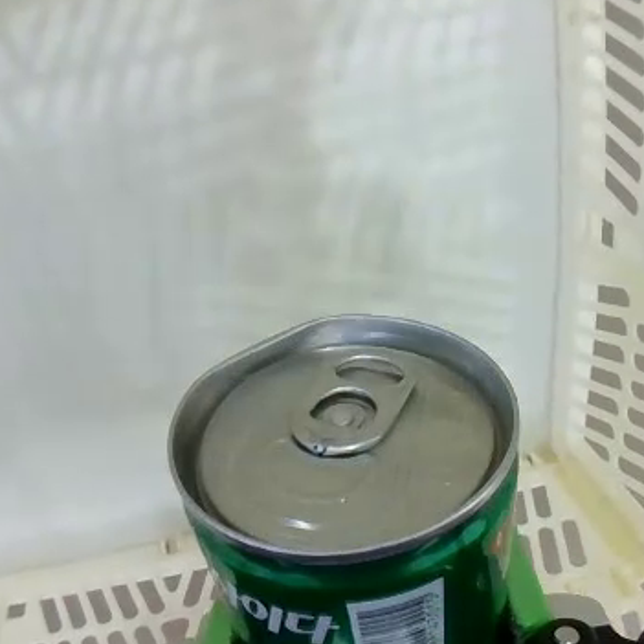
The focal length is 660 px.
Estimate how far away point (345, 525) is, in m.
0.092
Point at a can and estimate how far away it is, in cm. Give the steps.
Position in the image: (344, 454)
Edge pixels: (204, 550), (507, 560)
Size in the image = sqrt((507 - 204)**2 + (560 - 550)**2) = 303 px
True size ~ 4.8 cm
Distance from the camera = focal length * true size / size in the image = 660 * 4.8 / 303 = 10.5 cm
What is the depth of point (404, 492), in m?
0.095
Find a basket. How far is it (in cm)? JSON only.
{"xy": [61, 169], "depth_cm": 19.5}
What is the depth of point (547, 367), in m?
0.277
